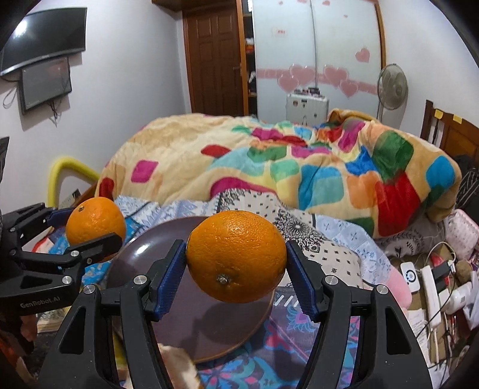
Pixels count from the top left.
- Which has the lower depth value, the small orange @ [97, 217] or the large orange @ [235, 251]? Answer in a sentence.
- For the small orange @ [97, 217] versus the large orange @ [235, 251], closer to the camera is the large orange.
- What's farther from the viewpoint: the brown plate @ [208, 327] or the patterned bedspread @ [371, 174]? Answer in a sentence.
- Checking the brown plate @ [208, 327] against the patterned bedspread @ [371, 174], the farther from the camera turns out to be the patterned bedspread.
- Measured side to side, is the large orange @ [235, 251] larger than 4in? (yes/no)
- no
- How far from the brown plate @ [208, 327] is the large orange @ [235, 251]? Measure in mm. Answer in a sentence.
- Between the large orange @ [235, 251] and the brown plate @ [208, 327], the distance is 108mm.
